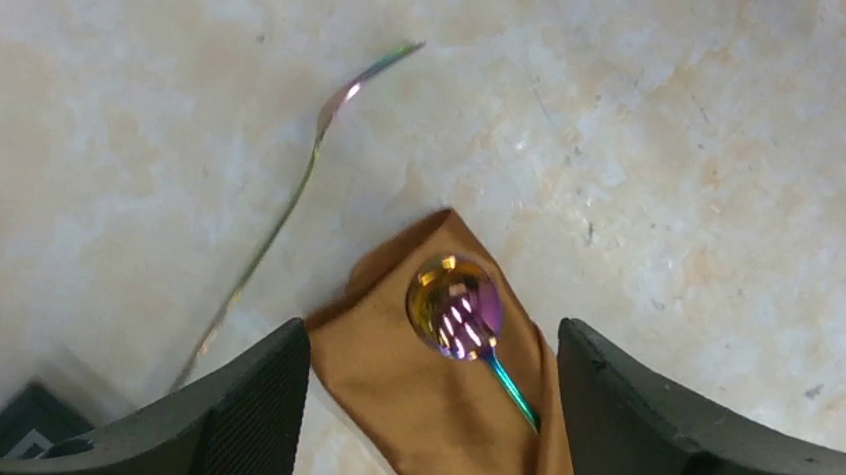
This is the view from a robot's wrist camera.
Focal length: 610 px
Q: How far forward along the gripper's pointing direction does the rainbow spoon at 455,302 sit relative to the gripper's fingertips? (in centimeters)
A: Looks like 6.8cm.
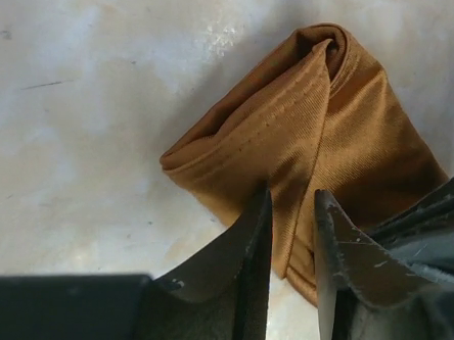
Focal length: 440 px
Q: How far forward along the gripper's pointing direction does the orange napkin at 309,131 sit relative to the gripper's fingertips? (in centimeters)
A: Looks like 2.3cm.
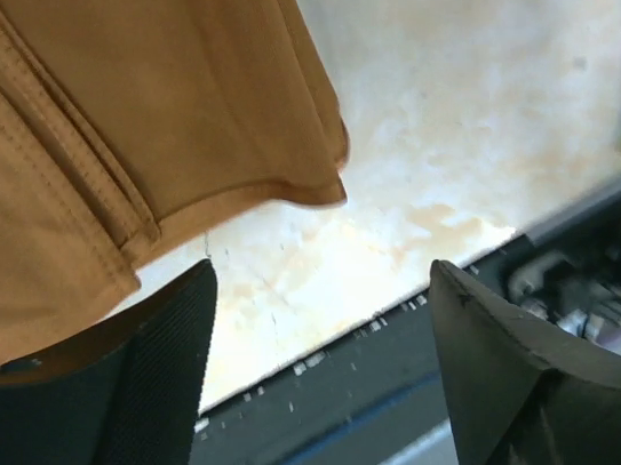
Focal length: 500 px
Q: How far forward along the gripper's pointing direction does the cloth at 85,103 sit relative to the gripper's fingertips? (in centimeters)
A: Looks like 4.6cm.
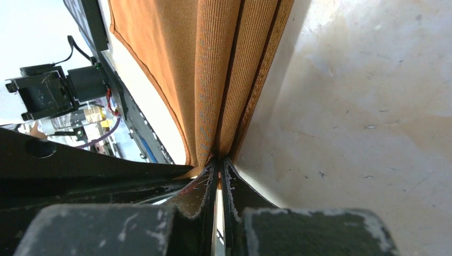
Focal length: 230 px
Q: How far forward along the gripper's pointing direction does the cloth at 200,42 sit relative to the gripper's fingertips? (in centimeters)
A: Looks like 1.3cm.
